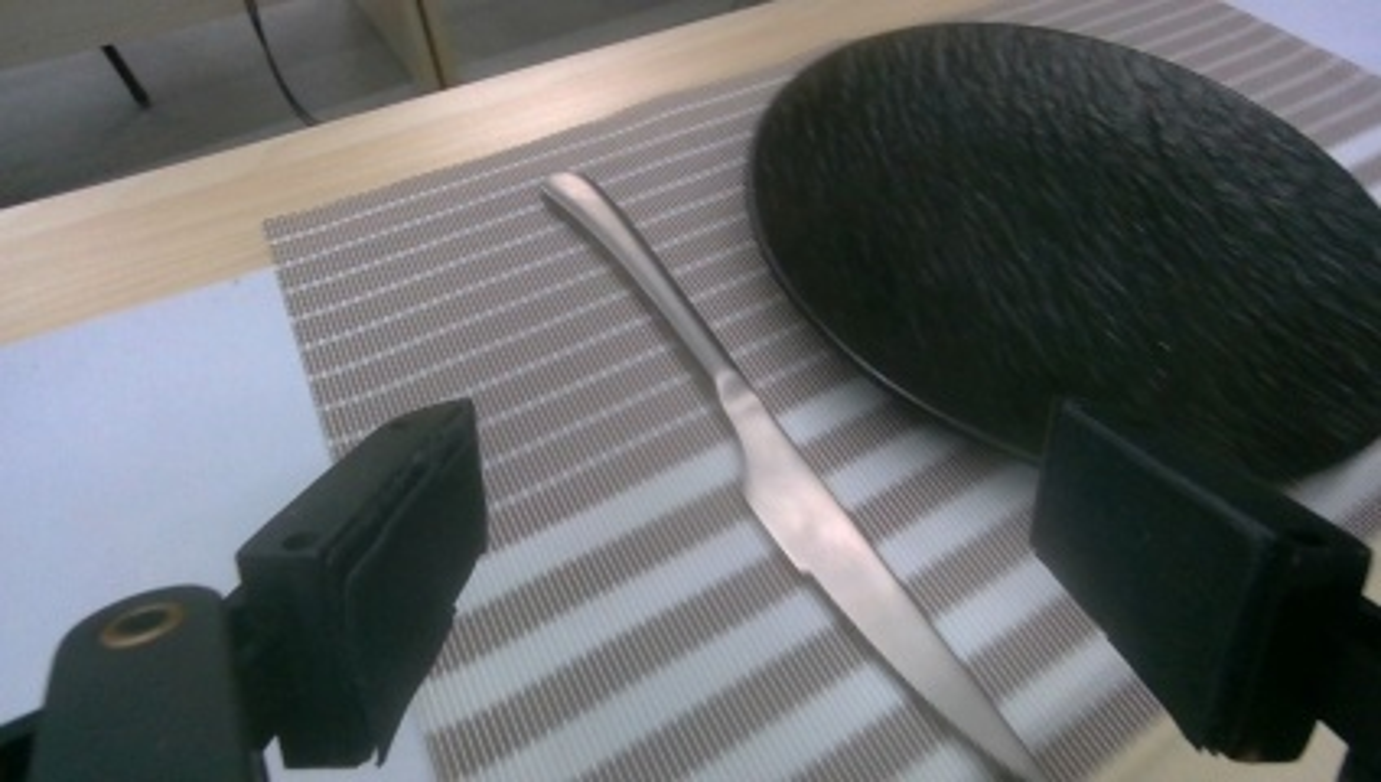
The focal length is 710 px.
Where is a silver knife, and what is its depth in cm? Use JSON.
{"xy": [783, 480], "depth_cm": 19.0}
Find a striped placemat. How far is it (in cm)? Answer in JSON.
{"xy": [539, 343], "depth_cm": 21.5}
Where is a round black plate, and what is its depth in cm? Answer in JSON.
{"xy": [1076, 229], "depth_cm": 23.9}
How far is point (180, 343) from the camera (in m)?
0.211
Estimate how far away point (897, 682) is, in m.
0.164
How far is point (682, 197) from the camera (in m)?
0.254
